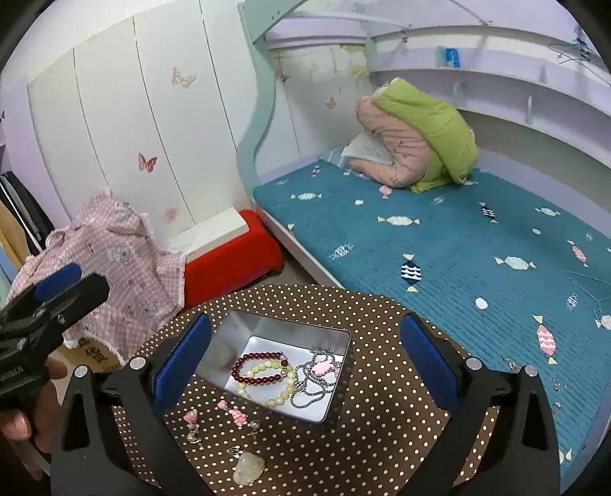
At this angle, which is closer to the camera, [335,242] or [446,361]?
[446,361]

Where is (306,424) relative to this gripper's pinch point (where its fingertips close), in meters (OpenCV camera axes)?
(0.001, 0.149, 0.069)

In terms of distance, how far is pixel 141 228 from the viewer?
0.95 meters

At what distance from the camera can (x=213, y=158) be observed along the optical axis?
1231mm

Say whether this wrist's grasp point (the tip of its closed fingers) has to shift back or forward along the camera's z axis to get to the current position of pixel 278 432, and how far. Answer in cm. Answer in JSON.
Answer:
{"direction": "forward", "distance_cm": 6.6}

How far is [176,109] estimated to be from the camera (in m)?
0.98

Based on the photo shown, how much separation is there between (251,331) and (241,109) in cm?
129.9

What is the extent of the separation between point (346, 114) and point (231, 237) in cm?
116.8

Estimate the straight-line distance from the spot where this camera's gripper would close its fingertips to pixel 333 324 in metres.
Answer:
0.18

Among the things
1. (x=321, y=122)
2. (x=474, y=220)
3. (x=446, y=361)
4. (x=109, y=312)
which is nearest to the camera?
(x=446, y=361)

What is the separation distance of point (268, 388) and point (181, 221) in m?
1.32

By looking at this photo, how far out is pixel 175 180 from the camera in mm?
1178

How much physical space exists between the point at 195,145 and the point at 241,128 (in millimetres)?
285

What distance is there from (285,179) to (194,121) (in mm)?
668

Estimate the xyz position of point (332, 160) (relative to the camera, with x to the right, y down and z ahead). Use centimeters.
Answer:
(18.3, -57.7, 146.4)

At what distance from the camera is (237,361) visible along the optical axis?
0.877 ft

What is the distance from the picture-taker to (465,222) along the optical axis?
79.0 cm

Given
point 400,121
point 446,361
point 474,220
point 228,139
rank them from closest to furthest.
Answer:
point 446,361, point 474,220, point 400,121, point 228,139

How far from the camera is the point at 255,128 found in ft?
4.10

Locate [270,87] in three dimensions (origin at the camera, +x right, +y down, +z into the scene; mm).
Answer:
(-200, -956, 1150)

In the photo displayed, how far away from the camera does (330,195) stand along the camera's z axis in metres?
1.16

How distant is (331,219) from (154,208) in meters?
1.03

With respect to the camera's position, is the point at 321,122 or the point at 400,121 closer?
the point at 400,121

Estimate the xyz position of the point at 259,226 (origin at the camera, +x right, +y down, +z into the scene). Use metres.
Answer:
(-0.249, -0.119, 1.270)

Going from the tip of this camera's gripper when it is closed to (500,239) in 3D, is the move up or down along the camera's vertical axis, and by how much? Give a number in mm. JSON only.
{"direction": "up", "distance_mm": 73}

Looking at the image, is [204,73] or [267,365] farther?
[204,73]

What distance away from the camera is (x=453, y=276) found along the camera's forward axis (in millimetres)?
622
